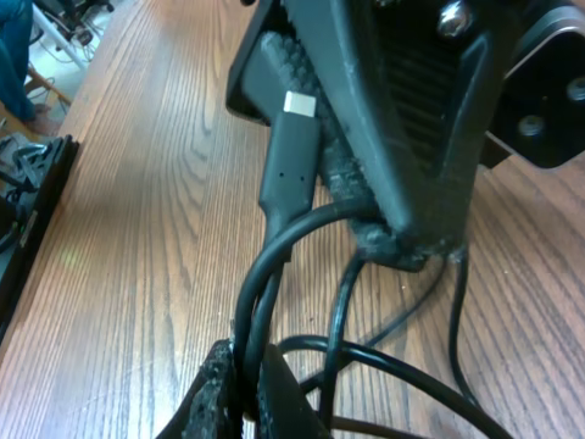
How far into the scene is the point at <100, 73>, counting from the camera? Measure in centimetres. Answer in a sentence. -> Relative to the camera, the point at <100, 73> sits at a depth of 60.8 centimetres.
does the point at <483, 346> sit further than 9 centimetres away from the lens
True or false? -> true
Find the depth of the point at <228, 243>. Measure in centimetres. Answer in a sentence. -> The range from the camera to the point at <228, 243> is 32.7 centimetres.
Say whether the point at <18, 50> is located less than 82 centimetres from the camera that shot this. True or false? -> false
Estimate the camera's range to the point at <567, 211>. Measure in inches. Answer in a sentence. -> The camera is separated from the point at <567, 211> by 10.1 inches.
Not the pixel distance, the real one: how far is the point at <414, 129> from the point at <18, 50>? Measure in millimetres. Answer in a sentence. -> The actual distance between the point at <414, 129> and the point at <18, 50> is close to 2284 millimetres.
